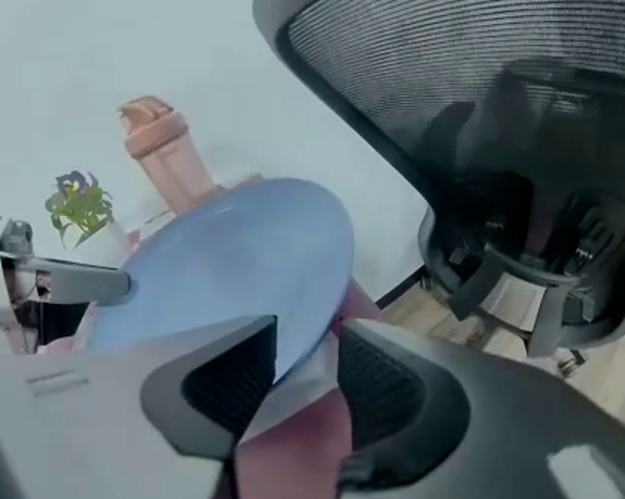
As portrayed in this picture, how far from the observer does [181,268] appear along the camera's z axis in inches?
7.61

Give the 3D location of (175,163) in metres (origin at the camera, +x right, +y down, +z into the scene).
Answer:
(-0.171, -0.102, 0.237)

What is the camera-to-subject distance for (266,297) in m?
0.16

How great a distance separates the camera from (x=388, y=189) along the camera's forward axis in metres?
0.58

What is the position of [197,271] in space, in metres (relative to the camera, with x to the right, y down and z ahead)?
(-0.101, 0.022, 0.187)

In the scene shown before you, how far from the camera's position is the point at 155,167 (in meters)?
0.24

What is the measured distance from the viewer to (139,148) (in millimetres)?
212

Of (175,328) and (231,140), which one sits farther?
(231,140)

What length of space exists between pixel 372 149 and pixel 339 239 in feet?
1.46

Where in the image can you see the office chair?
(530, 84)

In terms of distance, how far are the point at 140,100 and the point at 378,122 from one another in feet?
0.98

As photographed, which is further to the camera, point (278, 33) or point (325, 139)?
point (325, 139)

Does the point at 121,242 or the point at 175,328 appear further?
the point at 121,242

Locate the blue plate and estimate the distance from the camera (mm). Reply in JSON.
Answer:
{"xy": [231, 271], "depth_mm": 175}

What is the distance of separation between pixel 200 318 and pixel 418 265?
2.783 feet

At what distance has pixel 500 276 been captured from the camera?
0.27 m

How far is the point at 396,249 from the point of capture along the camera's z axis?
2.403 ft

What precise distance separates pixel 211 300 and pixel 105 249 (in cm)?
22.8

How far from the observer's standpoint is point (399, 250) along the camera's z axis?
29.19 inches
